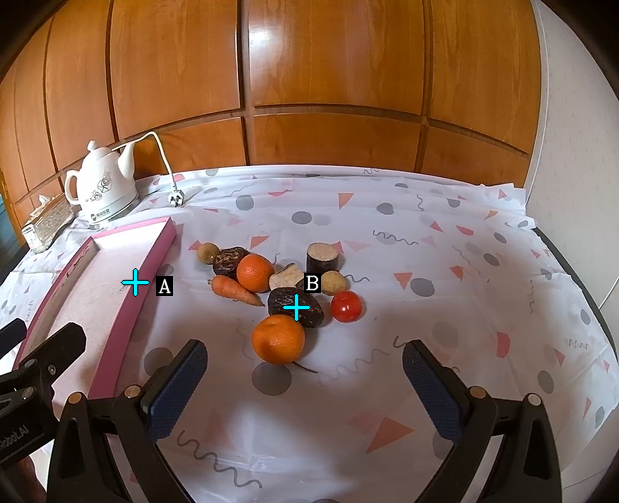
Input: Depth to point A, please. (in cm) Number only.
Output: 20.2
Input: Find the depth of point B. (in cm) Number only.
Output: 18.2
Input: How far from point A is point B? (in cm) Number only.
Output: 17.0
